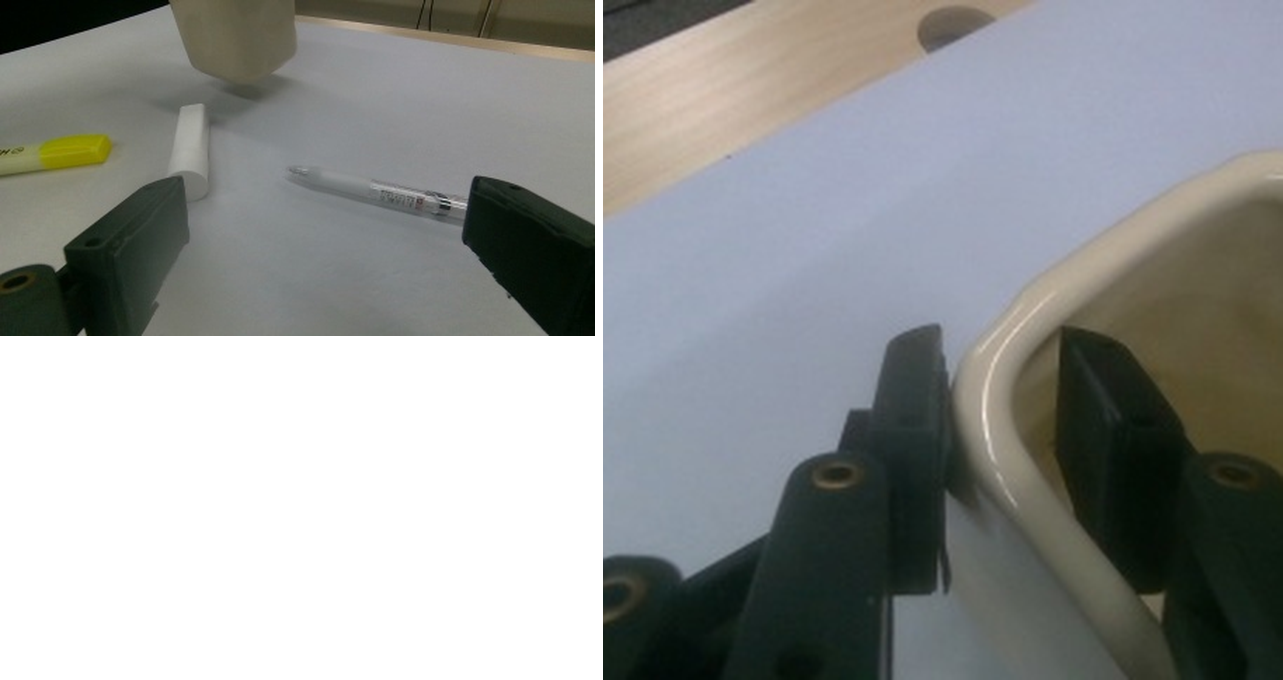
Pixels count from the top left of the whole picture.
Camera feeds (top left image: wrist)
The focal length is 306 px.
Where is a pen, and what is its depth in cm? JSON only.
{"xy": [380, 189], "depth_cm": 17.5}
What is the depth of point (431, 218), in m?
0.17
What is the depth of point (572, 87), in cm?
26.2
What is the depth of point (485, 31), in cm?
126.9
